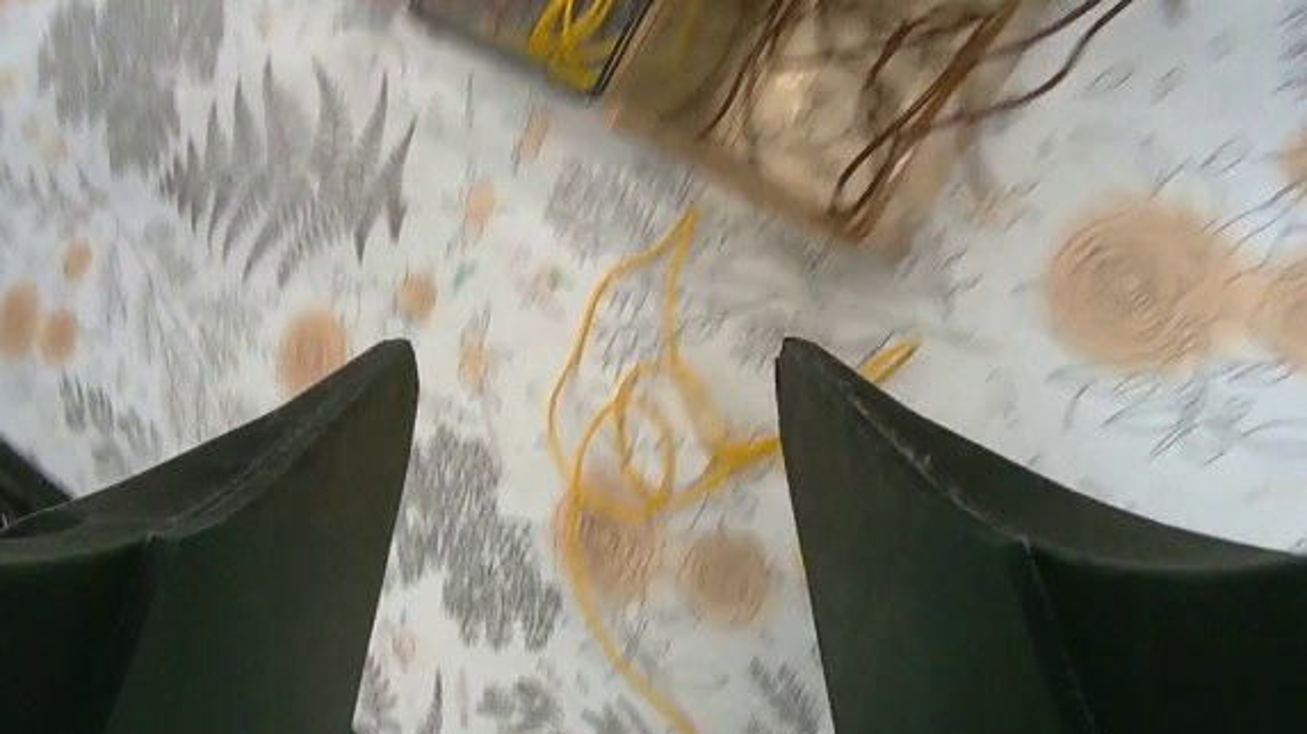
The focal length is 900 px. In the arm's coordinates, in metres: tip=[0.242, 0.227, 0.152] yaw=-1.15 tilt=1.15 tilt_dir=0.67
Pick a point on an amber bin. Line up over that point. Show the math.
Amber bin: pixel (822, 60)
Going straight down, the gripper lands at: (819, 397)
Offset right in the image ~ 0.007 m
Offset up in the image ~ 0.104 m
Image right, in the arm's axes = (cos(yaw), sin(yaw)) = (cos(-1.15), sin(-1.15)) = (0.408, -0.913)
Image up, in the arm's axes = (-sin(yaw), cos(yaw)) = (0.913, 0.408)
Move = offset right * image right + offset up * image up = 0.007 * (0.408, -0.913) + 0.104 * (0.913, 0.408) = (0.098, 0.036) m
New position = tip + move = (0.242, 0.227) + (0.098, 0.036) = (0.340, 0.263) m
Distance to move = sqrt(0.098**2 + 0.036**2) = 0.104 m
Lined up already (within 0.02 m)? 0.104 >= 0.02, so no
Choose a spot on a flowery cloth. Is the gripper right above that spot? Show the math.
Flowery cloth: pixel (169, 181)
Going straight down, the gripper lands at: (819, 397)
Offset right in the image ~ -0.304 m
Offset up in the image ~ 0.106 m
Image right, in the arm's axes = (cos(yaw), sin(yaw)) = (cos(-1.15), sin(-1.15)) = (0.408, -0.913)
Image up, in the arm's axes = (-sin(yaw), cos(yaw)) = (0.913, 0.408)
Move = offset right * image right + offset up * image up = -0.304 * (0.408, -0.913) + 0.106 * (0.913, 0.408) = (-0.027, 0.321) m
New position = tip + move = (0.242, 0.227) + (-0.027, 0.321) = (0.215, 0.548) m
Distance to move = sqrt((-0.027)**2 + 0.321**2) = 0.322 m
Lined up (within 0.02 m)? 0.322 >= 0.02, so no
